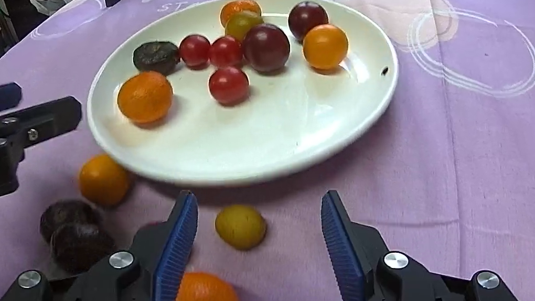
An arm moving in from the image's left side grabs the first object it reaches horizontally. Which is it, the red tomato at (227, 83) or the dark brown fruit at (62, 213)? the dark brown fruit
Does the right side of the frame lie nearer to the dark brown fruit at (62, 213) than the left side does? no
